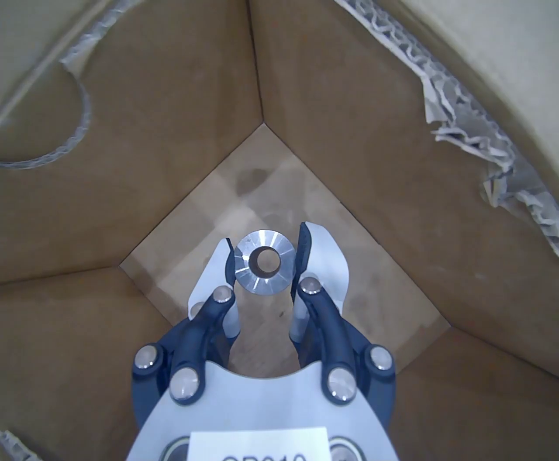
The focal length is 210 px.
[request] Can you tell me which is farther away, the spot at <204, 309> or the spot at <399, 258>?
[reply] the spot at <399, 258>
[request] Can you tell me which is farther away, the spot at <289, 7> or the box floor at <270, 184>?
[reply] the box floor at <270, 184>
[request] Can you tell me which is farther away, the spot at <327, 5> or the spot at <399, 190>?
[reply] the spot at <399, 190>
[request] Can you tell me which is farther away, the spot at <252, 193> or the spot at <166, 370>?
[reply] the spot at <252, 193>
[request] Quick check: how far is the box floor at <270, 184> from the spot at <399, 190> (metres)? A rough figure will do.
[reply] 0.12 meters
